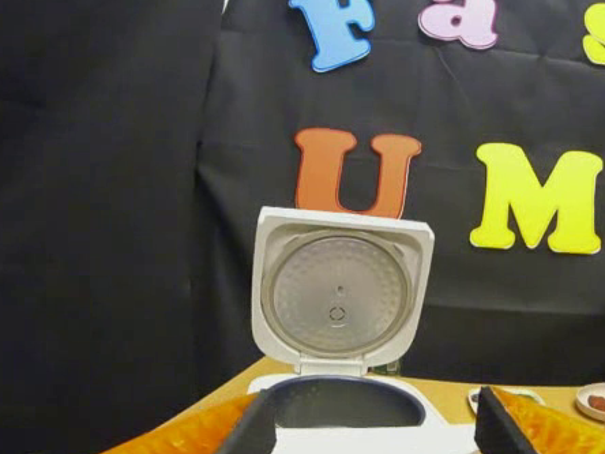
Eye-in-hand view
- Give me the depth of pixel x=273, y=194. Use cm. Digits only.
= 104.6
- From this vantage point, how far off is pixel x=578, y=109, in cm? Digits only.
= 87.4
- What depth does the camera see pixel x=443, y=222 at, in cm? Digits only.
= 96.6
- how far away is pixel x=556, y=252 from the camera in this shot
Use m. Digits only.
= 0.892
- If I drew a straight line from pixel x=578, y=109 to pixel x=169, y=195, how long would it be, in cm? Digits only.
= 102.2
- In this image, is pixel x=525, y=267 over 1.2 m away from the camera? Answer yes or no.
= No.
